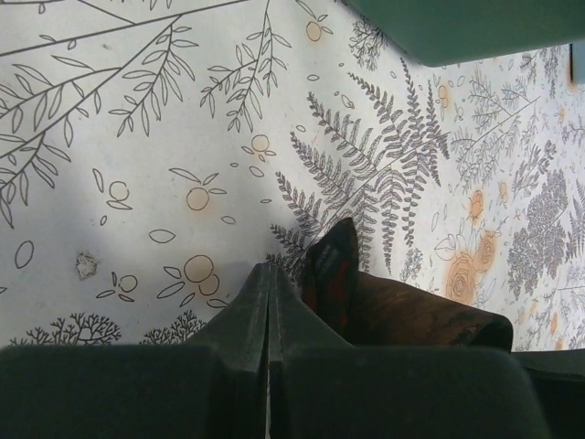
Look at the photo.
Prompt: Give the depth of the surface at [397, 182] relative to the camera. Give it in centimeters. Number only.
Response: 21.0

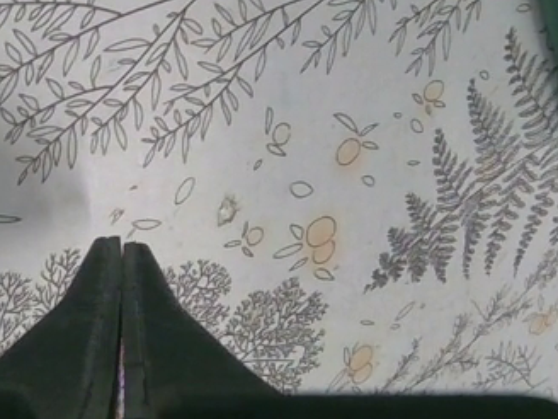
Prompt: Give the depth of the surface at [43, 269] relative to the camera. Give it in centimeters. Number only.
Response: 15.8

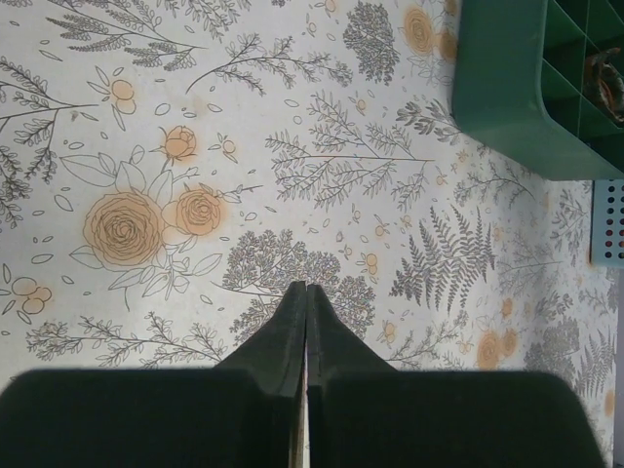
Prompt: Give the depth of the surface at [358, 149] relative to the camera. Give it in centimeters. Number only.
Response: 31.4

